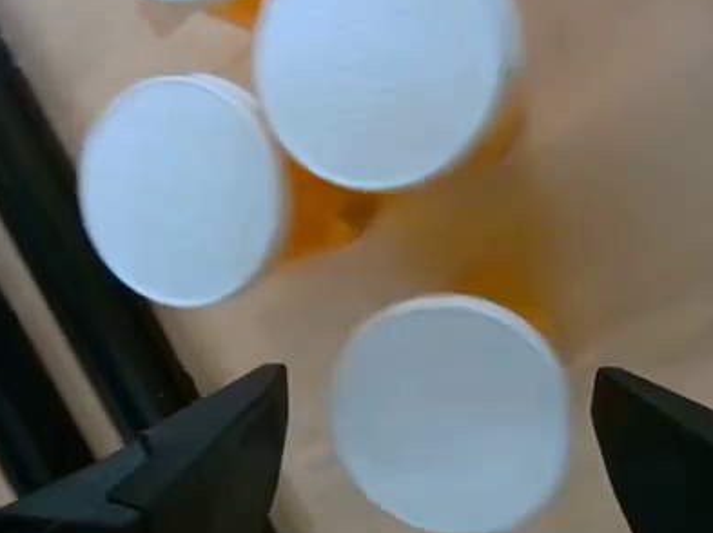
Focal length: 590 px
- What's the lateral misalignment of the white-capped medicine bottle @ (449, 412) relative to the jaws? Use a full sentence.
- The off-center distance of the white-capped medicine bottle @ (449, 412) from the gripper centerline is 1 mm to the left.
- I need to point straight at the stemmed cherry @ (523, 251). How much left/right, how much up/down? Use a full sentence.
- I can't see the stemmed cherry here.
